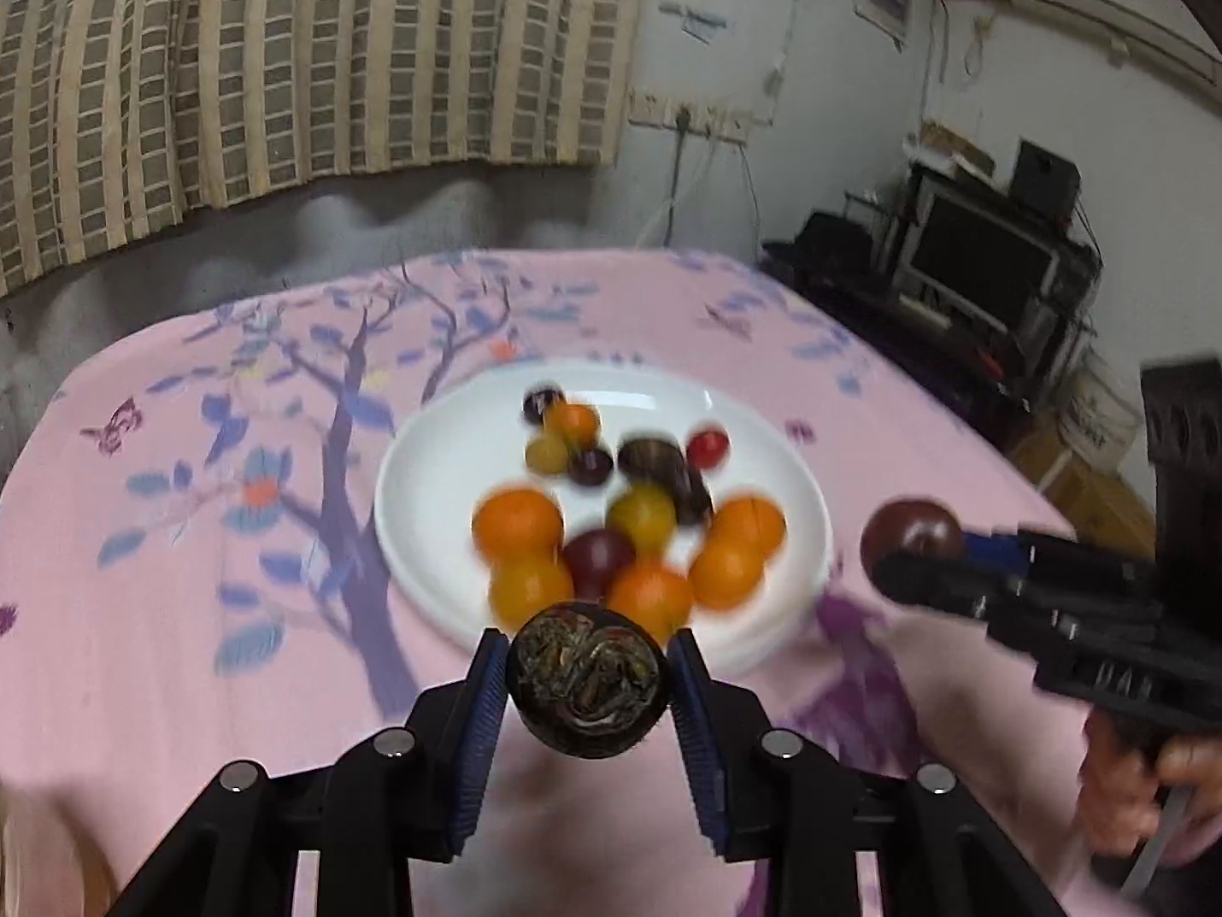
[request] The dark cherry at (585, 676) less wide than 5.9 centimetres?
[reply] Yep.
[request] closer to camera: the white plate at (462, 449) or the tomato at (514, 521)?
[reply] The tomato is closer to the camera.
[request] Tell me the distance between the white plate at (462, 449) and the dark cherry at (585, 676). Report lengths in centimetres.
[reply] It comes to 23.9 centimetres.
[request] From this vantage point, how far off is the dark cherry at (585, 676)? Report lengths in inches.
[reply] Approximately 4.2 inches.
